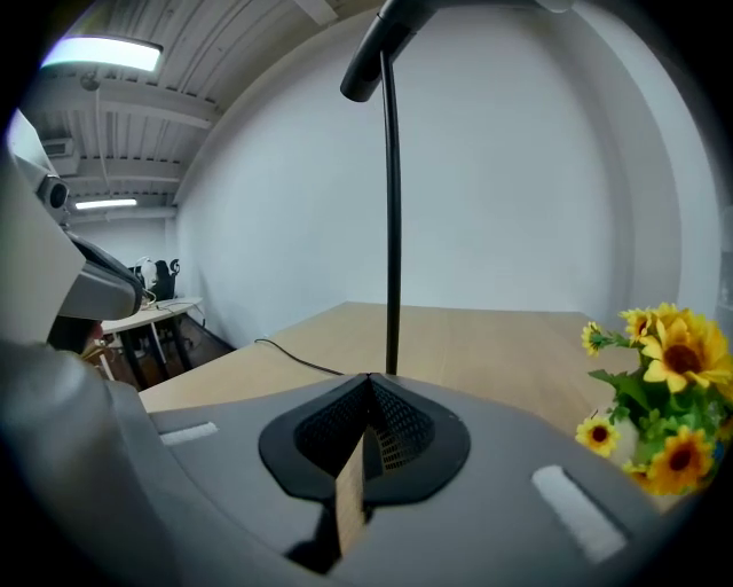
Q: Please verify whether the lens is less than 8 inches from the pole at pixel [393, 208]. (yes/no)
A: yes
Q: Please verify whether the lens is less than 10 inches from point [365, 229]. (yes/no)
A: no
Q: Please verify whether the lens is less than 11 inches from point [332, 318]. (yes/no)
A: no
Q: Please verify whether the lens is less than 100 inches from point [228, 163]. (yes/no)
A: yes
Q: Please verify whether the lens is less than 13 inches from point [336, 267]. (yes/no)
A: no
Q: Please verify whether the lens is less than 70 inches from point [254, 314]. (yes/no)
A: yes
